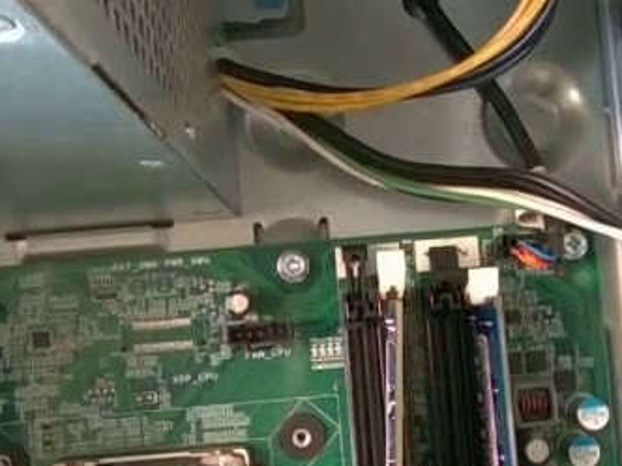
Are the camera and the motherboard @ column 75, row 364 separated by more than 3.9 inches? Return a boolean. True
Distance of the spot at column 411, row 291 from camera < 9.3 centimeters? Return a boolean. False
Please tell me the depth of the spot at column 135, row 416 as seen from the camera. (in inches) 7.4 inches
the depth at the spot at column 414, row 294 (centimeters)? 17.9 centimeters
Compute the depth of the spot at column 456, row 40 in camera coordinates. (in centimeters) 20.5 centimeters
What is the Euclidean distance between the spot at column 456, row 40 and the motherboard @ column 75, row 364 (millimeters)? 132 millimeters
